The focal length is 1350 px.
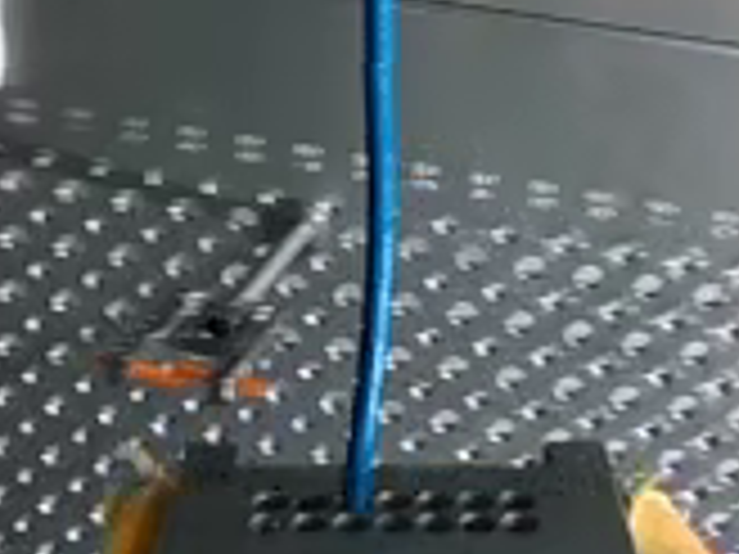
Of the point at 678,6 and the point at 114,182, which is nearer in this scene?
the point at 678,6

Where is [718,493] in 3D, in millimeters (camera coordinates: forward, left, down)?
(470, -122, 75)

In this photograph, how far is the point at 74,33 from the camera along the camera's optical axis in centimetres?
45.9

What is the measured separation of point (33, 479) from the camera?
502 millimetres

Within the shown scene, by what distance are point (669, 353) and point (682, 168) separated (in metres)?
0.06

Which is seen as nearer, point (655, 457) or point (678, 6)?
point (678, 6)

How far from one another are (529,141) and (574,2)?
1.82 inches

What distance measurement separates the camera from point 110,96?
462mm

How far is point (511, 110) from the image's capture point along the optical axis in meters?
0.45

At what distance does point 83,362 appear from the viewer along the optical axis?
19.21 inches

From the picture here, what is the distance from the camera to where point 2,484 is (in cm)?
50.4

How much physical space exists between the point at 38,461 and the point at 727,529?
9.89 inches

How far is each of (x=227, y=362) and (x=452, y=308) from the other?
0.16 m

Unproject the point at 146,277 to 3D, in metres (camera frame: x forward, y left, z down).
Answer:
(0.477, 0.078, 0.000)

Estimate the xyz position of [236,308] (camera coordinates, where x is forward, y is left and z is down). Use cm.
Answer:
(35.8, 3.5, 0.8)

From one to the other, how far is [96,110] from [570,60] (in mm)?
159

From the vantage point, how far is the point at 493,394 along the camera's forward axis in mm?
471

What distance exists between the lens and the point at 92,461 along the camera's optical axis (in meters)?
0.50

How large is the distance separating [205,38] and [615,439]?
0.20 metres

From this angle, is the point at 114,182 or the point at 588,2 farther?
the point at 114,182

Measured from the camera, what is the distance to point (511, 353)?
18.39 inches
